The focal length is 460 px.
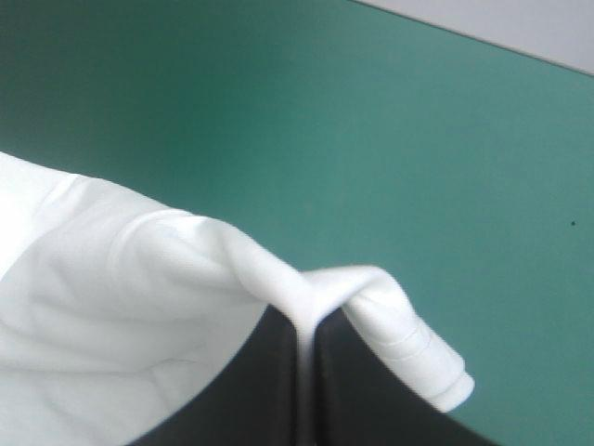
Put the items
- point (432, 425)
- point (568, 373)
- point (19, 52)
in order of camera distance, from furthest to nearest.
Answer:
1. point (19, 52)
2. point (568, 373)
3. point (432, 425)

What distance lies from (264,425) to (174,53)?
0.313 m

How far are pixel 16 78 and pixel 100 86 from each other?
57 mm

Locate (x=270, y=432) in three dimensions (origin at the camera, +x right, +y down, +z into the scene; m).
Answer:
(-0.003, 0.031, 0.061)

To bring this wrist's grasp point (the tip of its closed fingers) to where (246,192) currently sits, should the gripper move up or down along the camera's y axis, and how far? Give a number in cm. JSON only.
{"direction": "up", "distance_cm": 3.7}

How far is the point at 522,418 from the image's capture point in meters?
0.236

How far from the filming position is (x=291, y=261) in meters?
0.267

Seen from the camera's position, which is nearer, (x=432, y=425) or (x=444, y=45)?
(x=432, y=425)

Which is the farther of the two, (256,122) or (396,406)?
(256,122)

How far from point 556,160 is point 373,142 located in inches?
4.81

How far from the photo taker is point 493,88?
334 mm

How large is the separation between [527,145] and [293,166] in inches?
6.29

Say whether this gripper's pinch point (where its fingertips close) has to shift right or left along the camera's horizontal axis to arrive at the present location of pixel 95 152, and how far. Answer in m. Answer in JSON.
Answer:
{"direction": "left", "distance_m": 0.128}

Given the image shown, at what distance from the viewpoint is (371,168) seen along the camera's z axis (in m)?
0.298

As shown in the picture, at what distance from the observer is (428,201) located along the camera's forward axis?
0.290 m

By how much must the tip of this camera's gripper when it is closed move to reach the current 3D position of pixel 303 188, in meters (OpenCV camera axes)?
(0.003, -0.040, 0.166)

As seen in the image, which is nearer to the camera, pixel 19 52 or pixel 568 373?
pixel 568 373

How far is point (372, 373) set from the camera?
3.13 inches

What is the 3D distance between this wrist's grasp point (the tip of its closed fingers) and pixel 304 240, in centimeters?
15.1

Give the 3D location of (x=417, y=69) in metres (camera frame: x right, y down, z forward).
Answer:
(0.089, -0.097, 0.339)

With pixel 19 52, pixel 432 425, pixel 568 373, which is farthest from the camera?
pixel 19 52

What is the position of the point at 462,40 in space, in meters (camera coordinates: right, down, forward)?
(0.128, -0.123, 0.355)

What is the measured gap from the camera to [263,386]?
0.075 meters

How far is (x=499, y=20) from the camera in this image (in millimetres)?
356

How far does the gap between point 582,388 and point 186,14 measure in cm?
35.3

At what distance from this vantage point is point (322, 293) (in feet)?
0.345

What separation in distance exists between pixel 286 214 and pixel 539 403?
0.169 m
